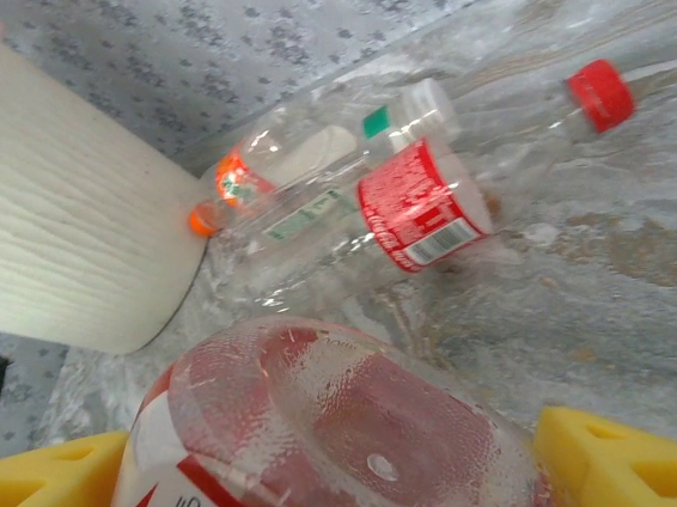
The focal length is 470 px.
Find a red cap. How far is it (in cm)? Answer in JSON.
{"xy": [601, 91], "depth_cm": 19.7}
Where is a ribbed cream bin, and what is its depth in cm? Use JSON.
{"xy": [69, 246], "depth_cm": 38.2}
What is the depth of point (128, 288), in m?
0.42
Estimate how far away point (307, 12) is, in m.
0.41
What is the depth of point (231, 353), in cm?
7.7
